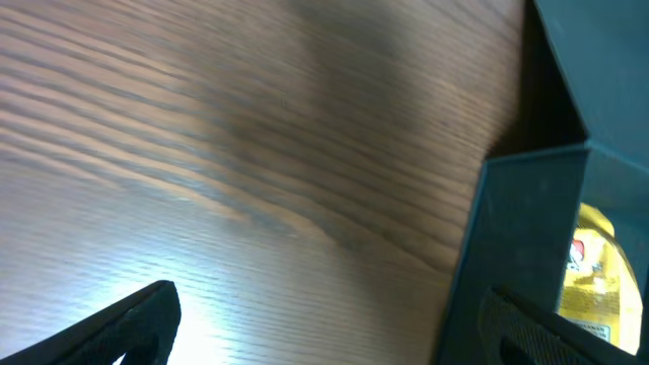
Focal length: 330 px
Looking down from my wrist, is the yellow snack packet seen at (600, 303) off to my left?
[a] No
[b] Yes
[a]
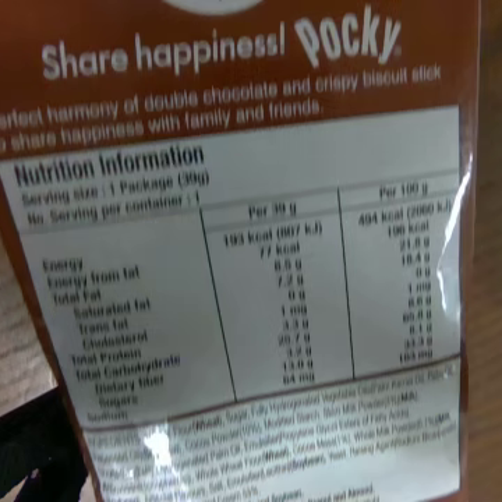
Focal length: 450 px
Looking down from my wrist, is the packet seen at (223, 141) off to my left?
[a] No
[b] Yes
[b]
